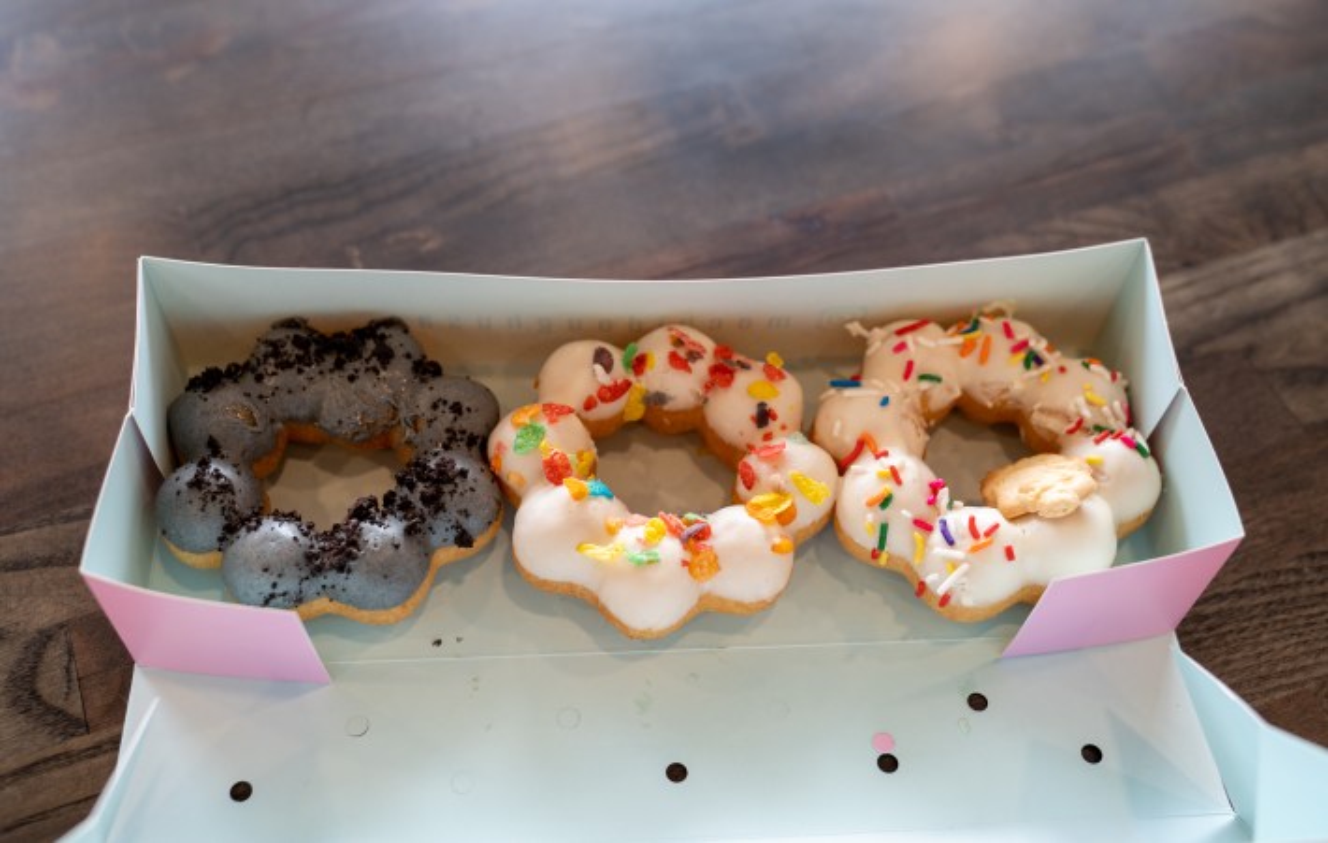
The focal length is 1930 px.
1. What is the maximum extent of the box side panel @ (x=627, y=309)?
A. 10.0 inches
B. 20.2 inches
A.
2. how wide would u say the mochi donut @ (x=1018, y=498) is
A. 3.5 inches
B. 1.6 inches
A.
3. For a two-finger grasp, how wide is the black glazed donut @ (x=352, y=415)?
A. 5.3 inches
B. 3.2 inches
B.
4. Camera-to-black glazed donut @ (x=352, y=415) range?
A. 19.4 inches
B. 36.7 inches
A.
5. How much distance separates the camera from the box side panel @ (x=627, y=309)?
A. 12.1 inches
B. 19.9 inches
B.
